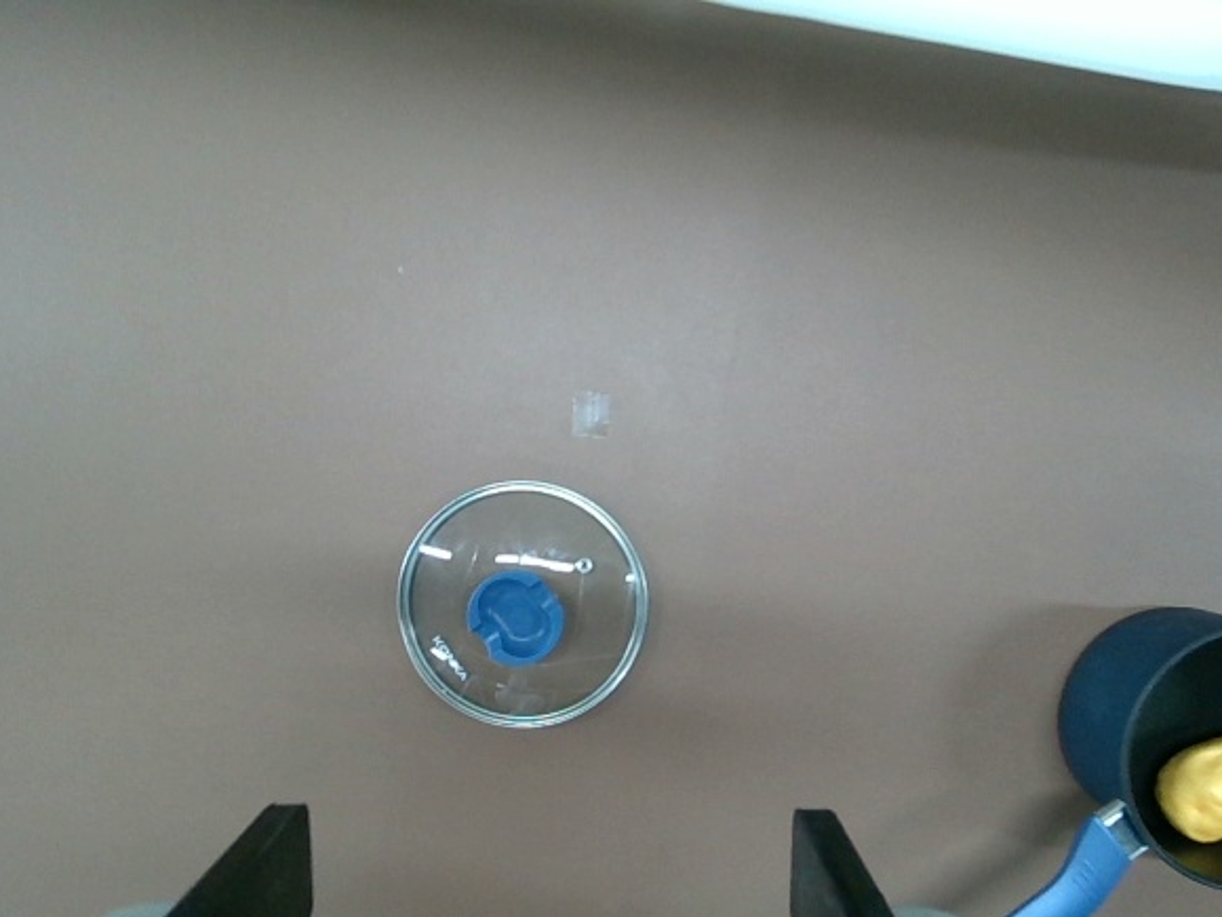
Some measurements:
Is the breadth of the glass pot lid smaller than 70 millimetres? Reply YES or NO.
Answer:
NO
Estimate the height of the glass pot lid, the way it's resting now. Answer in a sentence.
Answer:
It stands 50 millimetres high.
